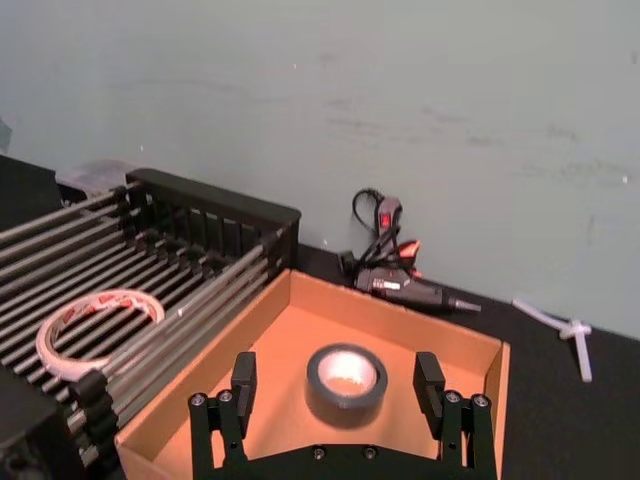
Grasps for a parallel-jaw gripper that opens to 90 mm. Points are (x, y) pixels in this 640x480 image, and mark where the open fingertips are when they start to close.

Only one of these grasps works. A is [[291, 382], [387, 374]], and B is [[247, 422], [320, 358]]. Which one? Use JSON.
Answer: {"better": "A", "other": "slips"}

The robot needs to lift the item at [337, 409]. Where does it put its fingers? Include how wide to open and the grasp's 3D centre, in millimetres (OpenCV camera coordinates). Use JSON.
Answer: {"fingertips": [[292, 382], [397, 400]], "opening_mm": 80, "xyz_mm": [17, 110, 297]}

